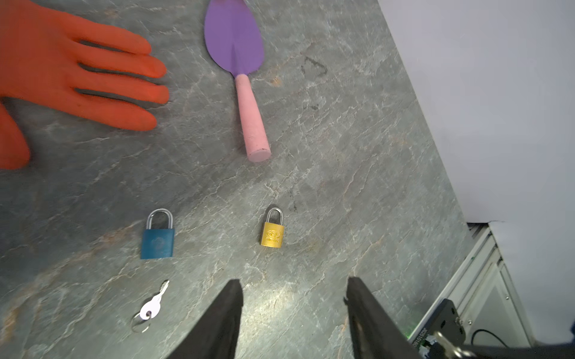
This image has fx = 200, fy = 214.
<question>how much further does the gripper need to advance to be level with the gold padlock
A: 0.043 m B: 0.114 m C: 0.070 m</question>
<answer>B: 0.114 m</answer>
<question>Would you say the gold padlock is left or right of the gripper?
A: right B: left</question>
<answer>B: left</answer>
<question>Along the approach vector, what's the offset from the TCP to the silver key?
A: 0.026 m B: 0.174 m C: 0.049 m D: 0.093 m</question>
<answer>C: 0.049 m</answer>
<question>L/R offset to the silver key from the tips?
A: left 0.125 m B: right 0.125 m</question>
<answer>A: left 0.125 m</answer>
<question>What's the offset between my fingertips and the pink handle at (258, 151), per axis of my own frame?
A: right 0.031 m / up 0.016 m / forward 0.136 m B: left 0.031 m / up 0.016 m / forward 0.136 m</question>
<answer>B: left 0.031 m / up 0.016 m / forward 0.136 m</answer>
